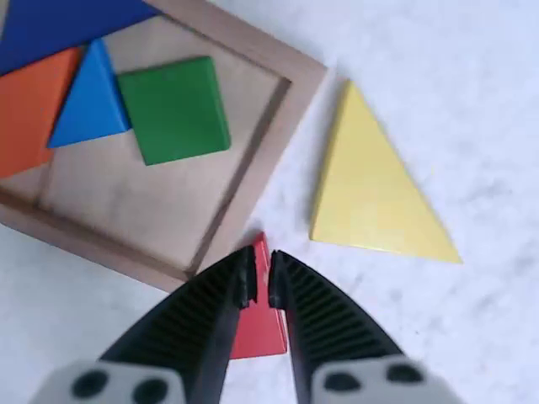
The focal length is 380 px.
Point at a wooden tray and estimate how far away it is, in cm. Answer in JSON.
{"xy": [154, 223], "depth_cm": 17.1}
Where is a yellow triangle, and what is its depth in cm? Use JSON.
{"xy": [371, 206], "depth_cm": 15.8}
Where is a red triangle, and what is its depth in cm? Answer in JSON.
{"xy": [261, 337], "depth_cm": 19.0}
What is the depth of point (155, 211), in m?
0.169
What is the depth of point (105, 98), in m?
0.142
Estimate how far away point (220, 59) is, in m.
0.142
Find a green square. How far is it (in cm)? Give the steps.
Pixel: (173, 101)
Edge pixels: (164, 65), (184, 157)
Size in the image = √((184 - 164)² + (157 - 65)²) = 94 px
Real size ≈ 3.4 cm
Distance = focal length × real size / size in the image = 380 × 3.4 / 94 = 13.7 cm
